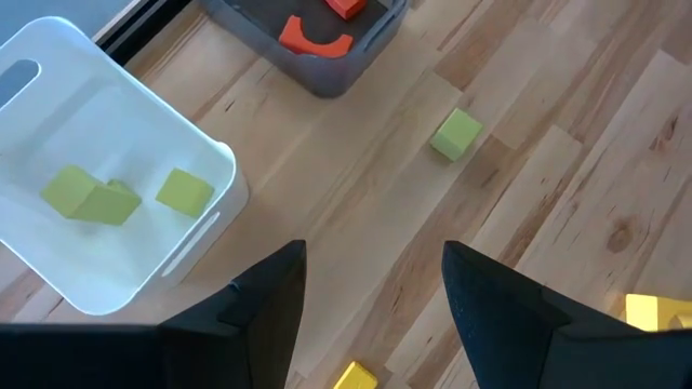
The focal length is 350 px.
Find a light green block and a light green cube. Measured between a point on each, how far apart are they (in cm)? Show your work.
Light green block: at (186, 192), depth: about 28.4 cm
Light green cube: at (457, 133), depth: about 30.6 cm
Gap in the image plane: about 23.3 cm
Depth gap = 30.6 - 28.4 = 2.2 cm
Total distance = sqrt(gap in the image plane^2 + depth gap^2) = sqrt(23.3^2 + 2.2^2) = 23.4 cm
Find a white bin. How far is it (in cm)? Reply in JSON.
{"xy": [84, 119], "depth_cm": 31.6}
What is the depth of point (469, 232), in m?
0.318
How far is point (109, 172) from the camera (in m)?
0.311
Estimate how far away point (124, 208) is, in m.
0.292
